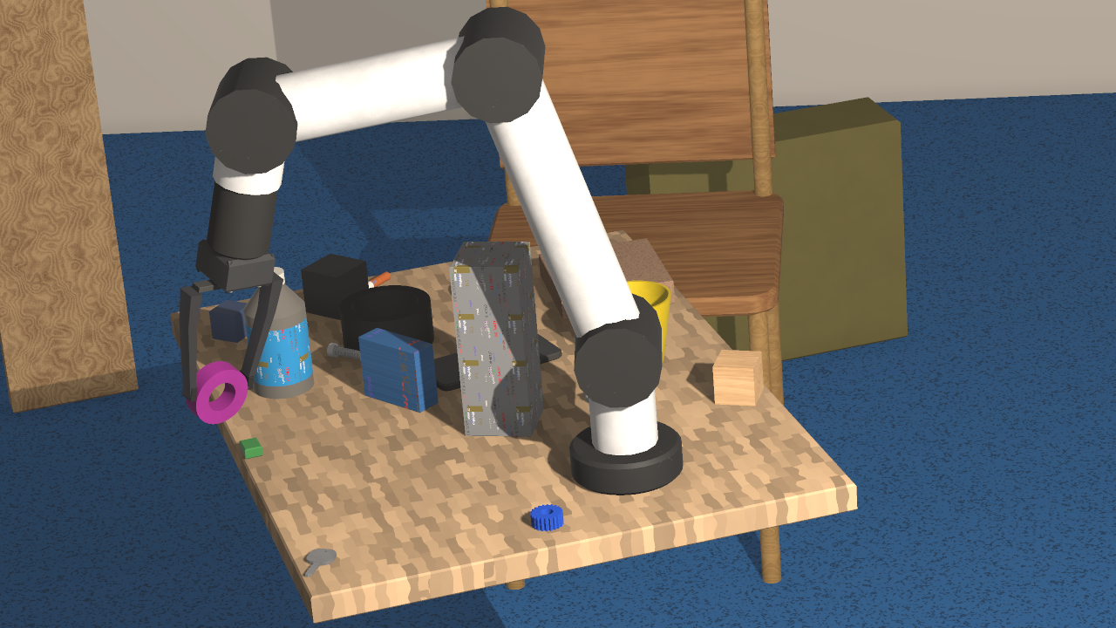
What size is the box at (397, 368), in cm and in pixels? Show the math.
Physical size ≈ 8.1 cm
Edge pixels: (394, 333), (402, 407)
Size in the image = √((402 - 394)² + (407 - 333)²) = 74 px
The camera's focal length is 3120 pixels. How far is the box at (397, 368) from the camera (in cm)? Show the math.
Depth = focal length × physical size / size in the image = 3120 × 8.1 / 74 = 341.5 cm
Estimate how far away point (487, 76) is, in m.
2.983
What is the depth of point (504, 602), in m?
4.591
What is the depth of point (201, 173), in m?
6.355
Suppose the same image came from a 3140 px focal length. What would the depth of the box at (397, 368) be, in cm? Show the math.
Depth = focal length × physical size / size in the image = 3140 × 8.1 / 74 = 343.7 cm
